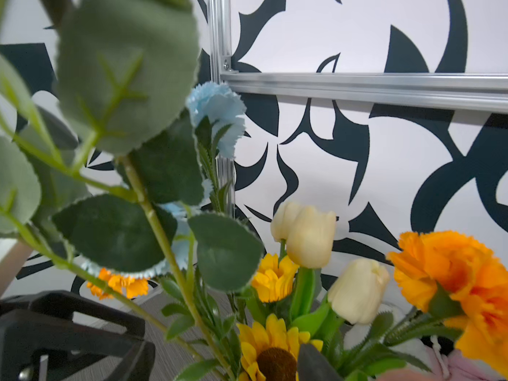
Taken left-right from the claw, the yellow sunflower at (273, 363) is located 1.1 inches right.
On the wrist cam picture, the yellow sunflower at (273, 363) is away from where the fingers aim, vertically, by 3.6 inches down.
The yellow sunflower at (273, 363) lies ahead of the gripper tips, along the gripper axis, by 2.3 inches.
